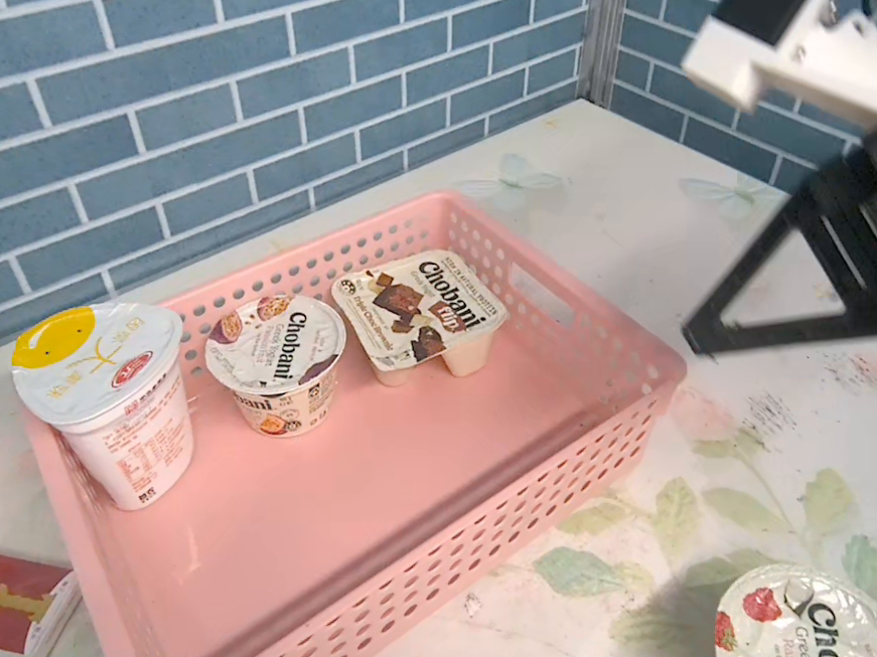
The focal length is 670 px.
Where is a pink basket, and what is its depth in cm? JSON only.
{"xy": [310, 538], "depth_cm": 41.7}
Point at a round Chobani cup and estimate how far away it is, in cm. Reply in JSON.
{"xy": [807, 639], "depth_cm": 32.8}
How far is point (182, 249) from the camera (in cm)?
64.3
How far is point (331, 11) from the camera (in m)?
0.617
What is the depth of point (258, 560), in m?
0.407
